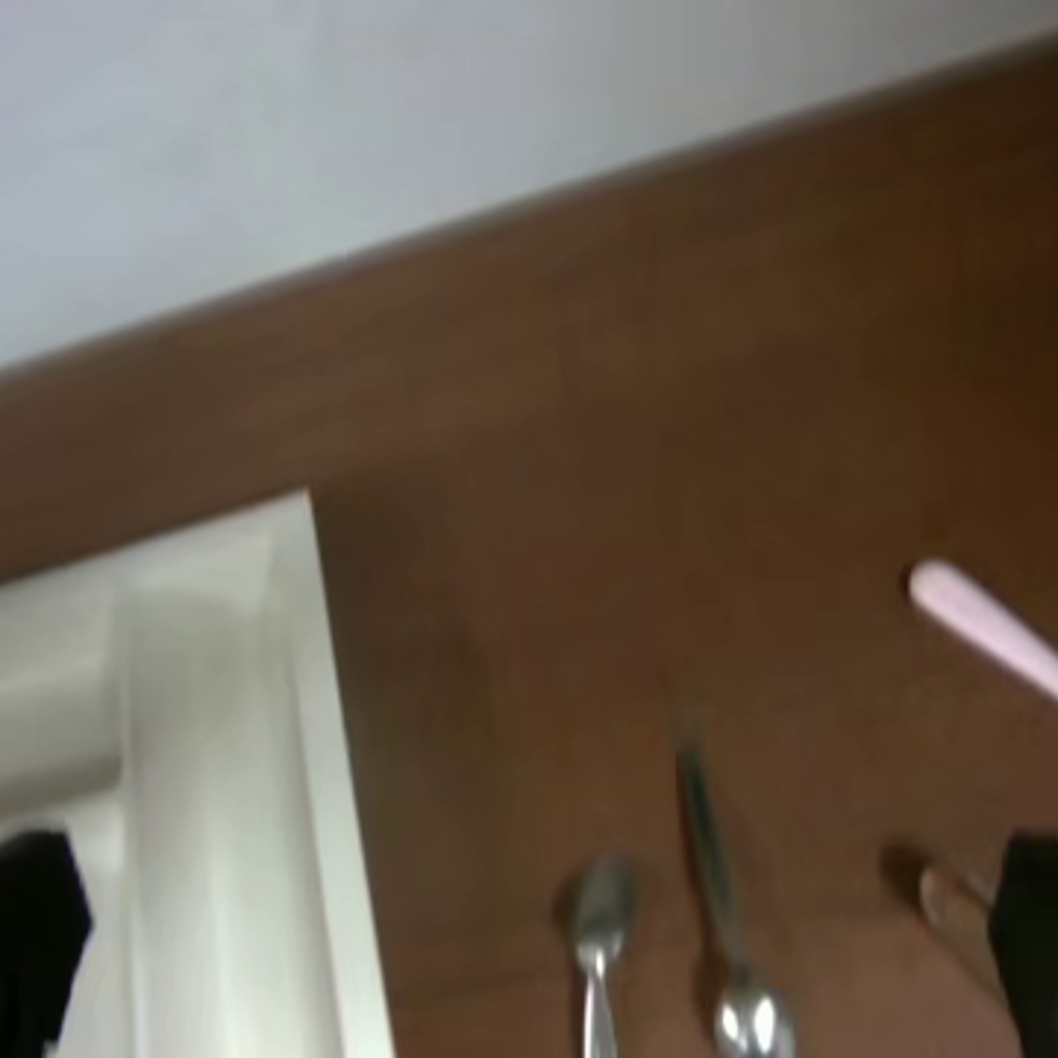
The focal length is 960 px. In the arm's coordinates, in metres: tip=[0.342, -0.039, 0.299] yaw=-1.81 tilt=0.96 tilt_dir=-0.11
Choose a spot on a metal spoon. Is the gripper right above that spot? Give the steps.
Metal spoon: pixel (603, 891)
Spot straight below the gripper: (674, 1016)
Gap right in the image ≈ -0.025 m
Gap up in the image ≈ 0.045 m
Image right, in the arm's axes = (cos(yaw), sin(yaw)) = (cos(-1.81), sin(-1.81)) = (-0.237, -0.972)
Image up, in the arm's axes = (-sin(yaw), cos(yaw)) = (0.972, -0.237)
Move = gap right * image right + gap up * image up = -0.025 * (-0.237, -0.972) + 0.045 * (0.972, -0.237) = (0.050, 0.014) m
Goal = tip + move = (0.342, -0.039) + (0.050, 0.014) = (0.392, -0.025) m
Length of the move = sqrt(0.050^2 + 0.014^2) = 0.052 m
Lined up (within 0.02 m)? 0.052 >= 0.02, so no
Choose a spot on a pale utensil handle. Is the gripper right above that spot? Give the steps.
Pale utensil handle: pixel (941, 589)
Spot straight below the gripper: (674, 1016)
Gap right in the image ≈ 0.126 m
Gap up in the image ≈ 0.167 m
Image right, in the arm's axes = (cos(yaw), sin(yaw)) = (cos(-1.81), sin(-1.81)) = (-0.237, -0.972)
Image up, in the arm's axes = (-sin(yaw), cos(yaw)) = (0.972, -0.237)
Move = gap right * image right + gap up * image up = 0.126 * (-0.237, -0.972) + 0.167 * (0.972, -0.237) = (0.132, -0.162) m
Goal = tip + move = (0.342, -0.039) + (0.132, -0.162) = (0.474, -0.201) m
Length of the move = sqrt(0.132^2 + (-0.162)^2) = 0.209 m
Lined up (within 0.02 m)? 0.209 >= 0.02, so no
